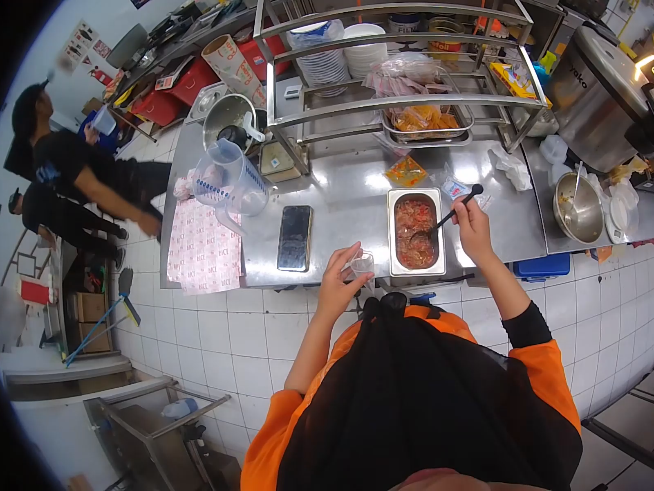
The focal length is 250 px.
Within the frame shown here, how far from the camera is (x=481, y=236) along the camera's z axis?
1.180 feet

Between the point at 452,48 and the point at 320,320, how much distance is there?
84.69 inches

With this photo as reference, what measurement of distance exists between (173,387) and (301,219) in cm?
217.9

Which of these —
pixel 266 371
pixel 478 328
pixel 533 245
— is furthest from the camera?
pixel 266 371

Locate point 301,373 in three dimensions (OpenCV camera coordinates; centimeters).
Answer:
(-5.4, 24.2, 43.2)

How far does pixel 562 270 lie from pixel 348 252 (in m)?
0.97

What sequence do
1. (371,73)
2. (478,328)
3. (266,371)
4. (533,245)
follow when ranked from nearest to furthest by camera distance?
1. (533,245)
2. (371,73)
3. (478,328)
4. (266,371)

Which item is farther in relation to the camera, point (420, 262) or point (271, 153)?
point (271, 153)

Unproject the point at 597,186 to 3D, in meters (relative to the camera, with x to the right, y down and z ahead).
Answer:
(0.798, -0.182, 0.395)

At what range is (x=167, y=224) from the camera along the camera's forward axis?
757 millimetres

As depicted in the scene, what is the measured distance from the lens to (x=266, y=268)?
63.1 centimetres

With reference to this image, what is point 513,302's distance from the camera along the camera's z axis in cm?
33.8

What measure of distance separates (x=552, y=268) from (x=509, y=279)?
0.70m

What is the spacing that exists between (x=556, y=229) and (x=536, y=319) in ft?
1.06

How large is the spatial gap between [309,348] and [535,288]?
4.782 feet

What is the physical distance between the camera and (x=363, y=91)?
2.419 ft

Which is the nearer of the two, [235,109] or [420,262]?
[420,262]

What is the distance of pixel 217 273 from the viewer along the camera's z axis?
26.13 inches

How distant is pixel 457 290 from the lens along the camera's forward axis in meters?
1.26

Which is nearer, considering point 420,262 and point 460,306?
point 420,262

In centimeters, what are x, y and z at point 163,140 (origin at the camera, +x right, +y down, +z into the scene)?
(-189.5, -114.8, 222.0)

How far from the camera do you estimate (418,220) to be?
1.647 ft

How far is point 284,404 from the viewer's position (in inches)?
13.65
